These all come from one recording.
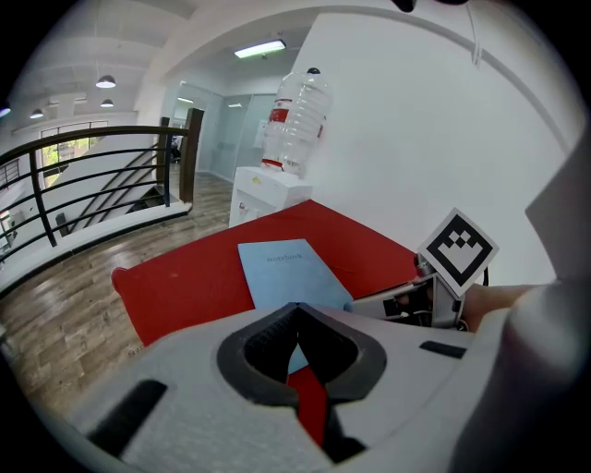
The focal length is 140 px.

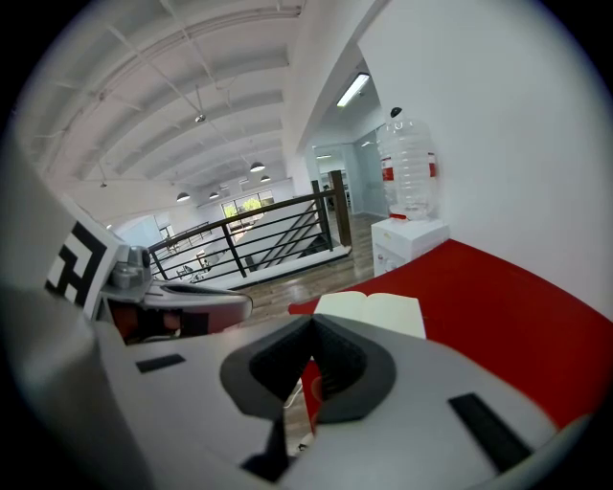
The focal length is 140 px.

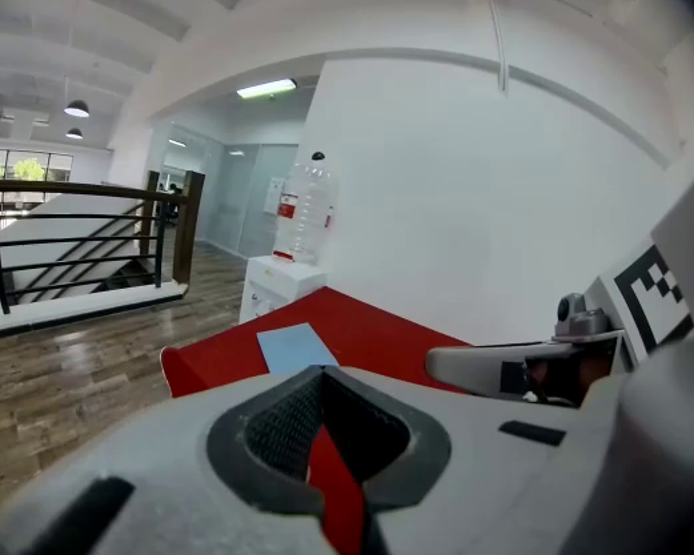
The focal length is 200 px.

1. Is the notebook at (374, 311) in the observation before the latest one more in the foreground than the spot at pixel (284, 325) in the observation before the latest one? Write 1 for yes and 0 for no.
0
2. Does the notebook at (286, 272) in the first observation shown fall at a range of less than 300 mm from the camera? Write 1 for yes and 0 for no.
1
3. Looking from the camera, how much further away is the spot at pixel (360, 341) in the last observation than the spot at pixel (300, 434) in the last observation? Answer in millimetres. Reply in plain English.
Relative to the camera, the spot at pixel (360, 341) in the last observation is deeper than the spot at pixel (300, 434) in the last observation by 565 mm.
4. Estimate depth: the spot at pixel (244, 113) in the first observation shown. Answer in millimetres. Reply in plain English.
The camera is separated from the spot at pixel (244, 113) in the first observation shown by 2784 mm.
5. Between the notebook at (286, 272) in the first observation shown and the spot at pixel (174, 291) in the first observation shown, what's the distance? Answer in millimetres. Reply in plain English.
The notebook at (286, 272) in the first observation shown and the spot at pixel (174, 291) in the first observation shown are 159 mm apart.
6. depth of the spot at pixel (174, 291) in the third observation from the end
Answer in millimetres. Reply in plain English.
Measured from the camera, the spot at pixel (174, 291) in the third observation from the end is 137 mm away.
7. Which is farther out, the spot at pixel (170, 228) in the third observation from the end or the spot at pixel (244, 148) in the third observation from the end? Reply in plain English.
Looking at the spot at pixel (170, 228) in the third observation from the end and the spot at pixel (244, 148) in the third observation from the end, the one further back is the spot at pixel (244, 148) in the third observation from the end.
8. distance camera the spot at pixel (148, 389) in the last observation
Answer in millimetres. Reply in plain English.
Relative to the camera, the spot at pixel (148, 389) in the last observation sits at a depth of 731 mm.
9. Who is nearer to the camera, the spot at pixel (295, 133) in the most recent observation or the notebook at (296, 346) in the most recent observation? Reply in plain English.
For the spot at pixel (295, 133) in the most recent observation versus the notebook at (296, 346) in the most recent observation, closer to the camera is the notebook at (296, 346) in the most recent observation.
